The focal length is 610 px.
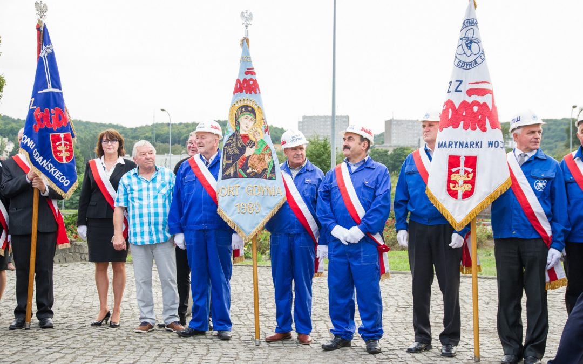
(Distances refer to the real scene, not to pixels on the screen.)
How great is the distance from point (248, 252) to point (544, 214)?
29.9 feet

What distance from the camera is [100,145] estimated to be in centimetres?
764

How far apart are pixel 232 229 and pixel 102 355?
1.97m

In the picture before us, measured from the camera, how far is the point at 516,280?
5.87 meters

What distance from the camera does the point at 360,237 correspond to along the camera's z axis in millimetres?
6180

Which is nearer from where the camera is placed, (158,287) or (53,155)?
(53,155)

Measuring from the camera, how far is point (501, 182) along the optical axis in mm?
5902

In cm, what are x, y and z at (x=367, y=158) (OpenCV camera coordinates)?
(83, -26, 662)

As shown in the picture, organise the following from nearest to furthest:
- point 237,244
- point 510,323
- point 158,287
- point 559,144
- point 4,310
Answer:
point 510,323
point 237,244
point 4,310
point 158,287
point 559,144

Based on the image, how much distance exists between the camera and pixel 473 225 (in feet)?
20.0

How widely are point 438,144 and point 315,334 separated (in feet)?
8.60

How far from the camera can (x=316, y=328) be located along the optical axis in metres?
7.38

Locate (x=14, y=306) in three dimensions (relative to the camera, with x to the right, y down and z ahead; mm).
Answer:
(-3959, 1781, 8664)

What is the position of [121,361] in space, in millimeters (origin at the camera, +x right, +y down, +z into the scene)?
(-1608, 1692, 5727)

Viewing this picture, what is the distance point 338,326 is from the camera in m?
6.43

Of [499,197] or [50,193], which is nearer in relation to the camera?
[499,197]

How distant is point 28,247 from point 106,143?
1.57 metres

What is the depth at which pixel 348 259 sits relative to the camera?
20.9 feet

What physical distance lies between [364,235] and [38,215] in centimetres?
397

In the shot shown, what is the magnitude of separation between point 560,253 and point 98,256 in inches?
201

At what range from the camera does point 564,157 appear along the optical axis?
602 centimetres

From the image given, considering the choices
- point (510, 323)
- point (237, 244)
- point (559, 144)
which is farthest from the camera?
point (559, 144)

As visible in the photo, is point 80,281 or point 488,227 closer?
point 80,281
